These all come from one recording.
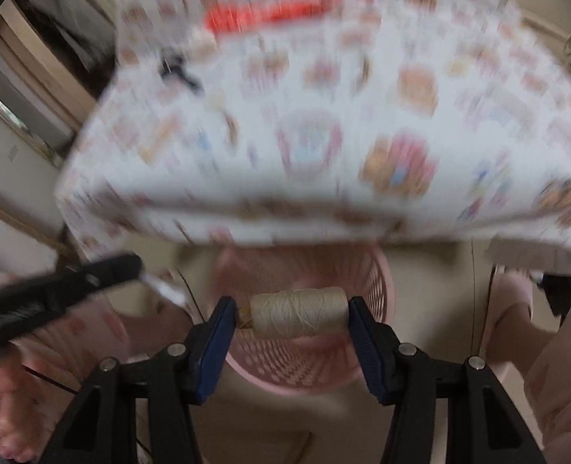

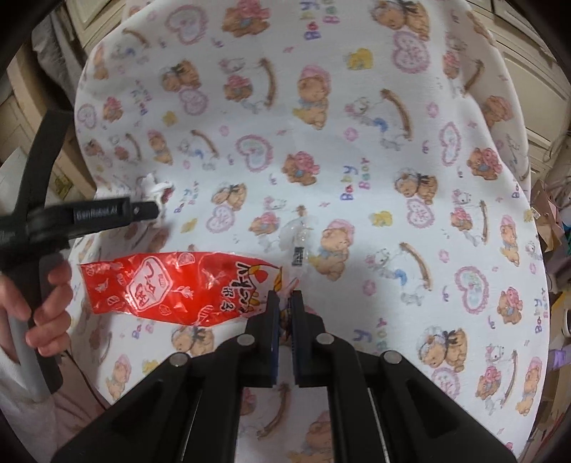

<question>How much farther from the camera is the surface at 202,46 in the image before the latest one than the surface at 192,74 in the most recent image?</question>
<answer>8.8 centimeters.</answer>
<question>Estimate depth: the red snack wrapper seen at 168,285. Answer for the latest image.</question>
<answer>12.3 centimeters.</answer>
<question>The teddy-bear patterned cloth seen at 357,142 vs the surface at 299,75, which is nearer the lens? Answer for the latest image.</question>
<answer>The surface at 299,75.</answer>
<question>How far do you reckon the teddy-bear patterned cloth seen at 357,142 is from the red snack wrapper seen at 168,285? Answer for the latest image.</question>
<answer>16.4 centimeters.</answer>
